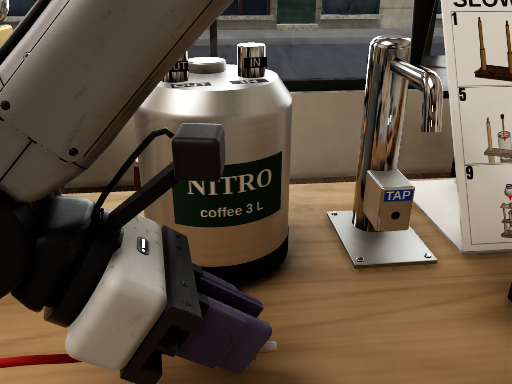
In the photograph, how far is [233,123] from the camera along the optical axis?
0.38 m

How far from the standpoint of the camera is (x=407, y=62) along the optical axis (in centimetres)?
43.0

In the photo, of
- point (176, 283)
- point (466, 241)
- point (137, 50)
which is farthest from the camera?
point (466, 241)

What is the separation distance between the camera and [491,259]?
1.626 feet

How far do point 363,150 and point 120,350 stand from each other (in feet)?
1.16

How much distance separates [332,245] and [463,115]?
205 mm

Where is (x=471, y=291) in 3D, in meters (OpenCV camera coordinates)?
(0.208, 0.096, 0.445)

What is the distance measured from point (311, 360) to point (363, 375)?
41 mm

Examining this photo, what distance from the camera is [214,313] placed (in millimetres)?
275

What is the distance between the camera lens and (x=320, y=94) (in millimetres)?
2500

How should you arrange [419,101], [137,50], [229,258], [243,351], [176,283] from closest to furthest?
[137,50] → [176,283] → [243,351] → [229,258] → [419,101]

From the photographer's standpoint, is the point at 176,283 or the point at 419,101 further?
the point at 419,101

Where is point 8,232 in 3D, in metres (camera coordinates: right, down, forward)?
(-0.115, 0.019, 0.215)

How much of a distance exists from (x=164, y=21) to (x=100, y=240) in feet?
0.38

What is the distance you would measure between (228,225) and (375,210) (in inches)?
6.54

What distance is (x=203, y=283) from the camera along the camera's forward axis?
0.986ft

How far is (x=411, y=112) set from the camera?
2.60m

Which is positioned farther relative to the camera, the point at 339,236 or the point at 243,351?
the point at 339,236

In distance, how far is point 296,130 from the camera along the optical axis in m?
2.57

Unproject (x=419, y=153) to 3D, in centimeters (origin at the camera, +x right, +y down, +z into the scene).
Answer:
(96.0, -22.6, 271.3)

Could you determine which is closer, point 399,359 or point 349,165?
point 399,359

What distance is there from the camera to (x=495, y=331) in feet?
1.30

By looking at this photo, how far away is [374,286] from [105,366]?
0.29 meters
